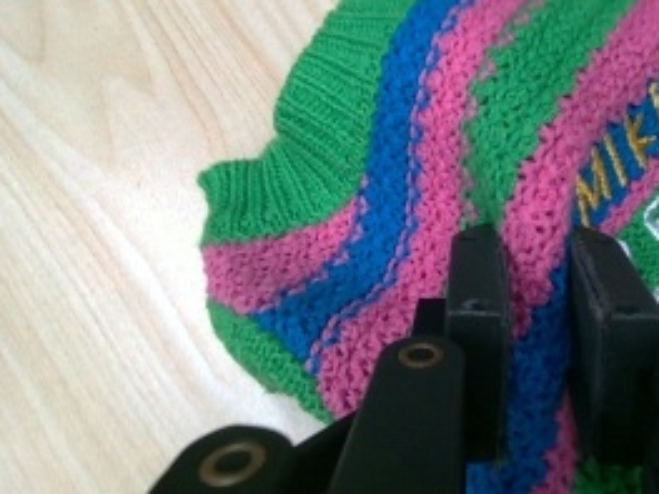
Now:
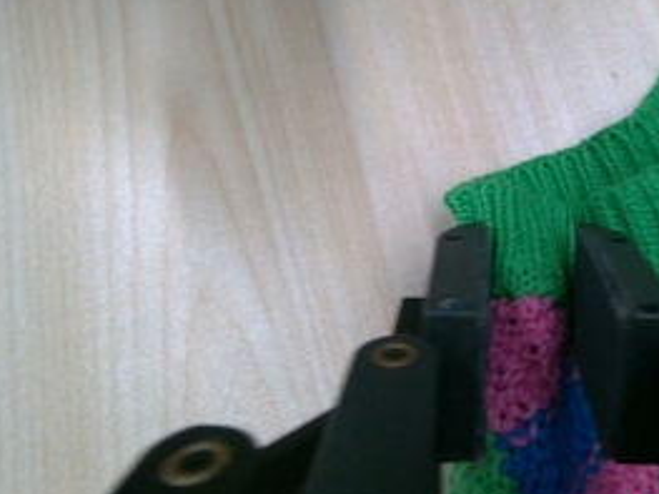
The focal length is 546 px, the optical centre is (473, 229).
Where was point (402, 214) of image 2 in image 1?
out of view
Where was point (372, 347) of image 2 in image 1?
on the gripper
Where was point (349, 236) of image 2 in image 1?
out of view
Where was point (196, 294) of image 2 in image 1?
out of view
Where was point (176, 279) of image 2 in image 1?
out of view
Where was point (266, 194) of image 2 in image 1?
out of view
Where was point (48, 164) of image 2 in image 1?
out of view
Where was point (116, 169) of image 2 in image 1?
out of view
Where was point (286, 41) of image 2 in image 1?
out of view
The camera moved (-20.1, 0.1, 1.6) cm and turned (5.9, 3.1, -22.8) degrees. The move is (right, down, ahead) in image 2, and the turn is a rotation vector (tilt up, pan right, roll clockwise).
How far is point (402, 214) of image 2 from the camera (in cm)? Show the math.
Same point in image 1: out of view, so can't triangulate
Estimated depth ≈ 12.1 cm
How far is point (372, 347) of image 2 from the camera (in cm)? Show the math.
Same point in image 1: it moves with the camera, so can't triangulate
Estimated depth ≈ 6.7 cm
